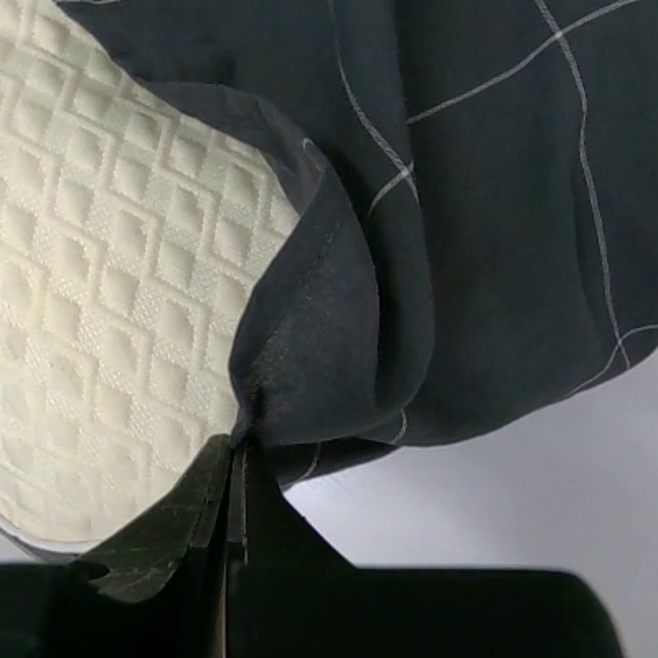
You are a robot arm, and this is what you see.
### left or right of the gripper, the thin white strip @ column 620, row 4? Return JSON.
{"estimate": "right"}

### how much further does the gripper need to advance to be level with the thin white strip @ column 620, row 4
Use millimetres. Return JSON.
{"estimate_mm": 136}

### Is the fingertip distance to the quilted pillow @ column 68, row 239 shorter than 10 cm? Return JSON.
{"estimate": true}

